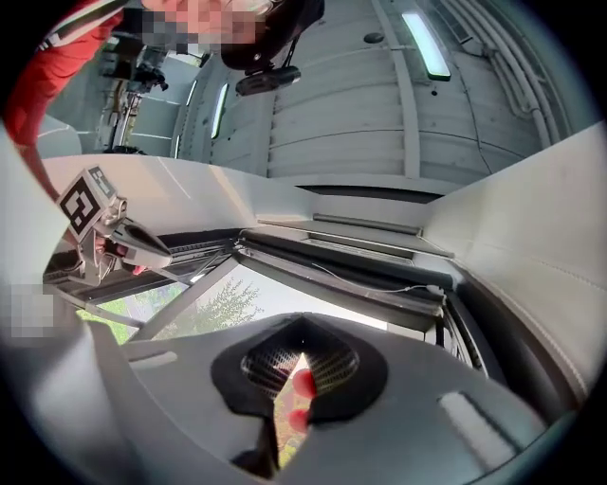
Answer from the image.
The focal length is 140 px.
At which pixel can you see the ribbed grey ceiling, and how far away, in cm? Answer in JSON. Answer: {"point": [322, 114], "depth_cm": 125.8}
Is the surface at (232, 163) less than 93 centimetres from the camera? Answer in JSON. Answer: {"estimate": false}
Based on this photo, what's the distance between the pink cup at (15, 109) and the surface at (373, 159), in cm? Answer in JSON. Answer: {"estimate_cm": null}
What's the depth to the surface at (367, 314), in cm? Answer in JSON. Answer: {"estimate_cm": 30.4}
